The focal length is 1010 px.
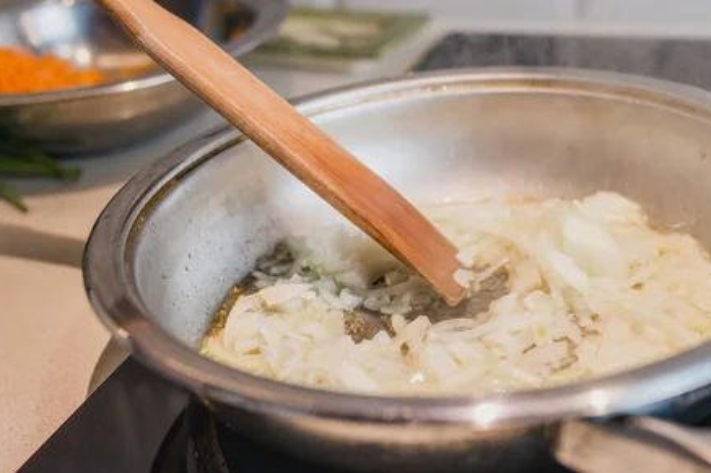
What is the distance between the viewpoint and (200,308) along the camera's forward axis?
0.63 m

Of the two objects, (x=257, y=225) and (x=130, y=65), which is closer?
(x=257, y=225)

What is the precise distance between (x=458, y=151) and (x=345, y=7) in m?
0.45

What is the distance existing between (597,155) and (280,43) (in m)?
0.46

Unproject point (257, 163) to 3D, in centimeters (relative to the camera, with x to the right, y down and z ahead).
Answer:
(-7, -5, 68)

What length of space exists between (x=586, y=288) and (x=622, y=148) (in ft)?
0.45

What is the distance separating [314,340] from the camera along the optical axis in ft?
1.92

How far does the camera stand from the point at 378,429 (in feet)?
1.27

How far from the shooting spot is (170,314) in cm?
59

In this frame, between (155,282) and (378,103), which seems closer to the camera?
(155,282)

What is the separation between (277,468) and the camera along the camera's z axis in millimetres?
507

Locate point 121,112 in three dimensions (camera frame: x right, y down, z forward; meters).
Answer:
(-0.20, -0.10, 0.85)

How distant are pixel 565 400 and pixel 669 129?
1.11 feet

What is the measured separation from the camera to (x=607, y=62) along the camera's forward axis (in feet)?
3.08

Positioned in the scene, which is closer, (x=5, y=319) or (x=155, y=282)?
(x=155, y=282)

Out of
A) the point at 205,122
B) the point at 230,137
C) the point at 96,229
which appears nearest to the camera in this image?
the point at 96,229

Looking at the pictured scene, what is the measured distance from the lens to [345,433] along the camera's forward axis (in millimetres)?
401

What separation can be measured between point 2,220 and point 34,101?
104 mm

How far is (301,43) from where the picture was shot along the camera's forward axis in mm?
1048

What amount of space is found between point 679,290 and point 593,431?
0.79ft

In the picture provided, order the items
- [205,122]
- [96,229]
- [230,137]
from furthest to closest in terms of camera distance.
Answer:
[205,122] → [230,137] → [96,229]

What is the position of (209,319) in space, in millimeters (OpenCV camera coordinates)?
(-92, 52, 637)

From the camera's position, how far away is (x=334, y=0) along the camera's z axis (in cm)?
114
